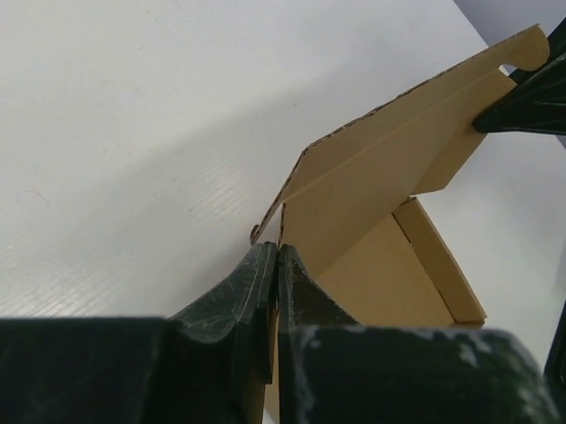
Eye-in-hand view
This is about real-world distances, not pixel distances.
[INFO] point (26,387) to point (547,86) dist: 29.6 centimeters.
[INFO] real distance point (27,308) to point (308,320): 21.1 centimeters.
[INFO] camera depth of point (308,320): 7.8 centimeters.
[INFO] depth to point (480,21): 62.1 centimeters.
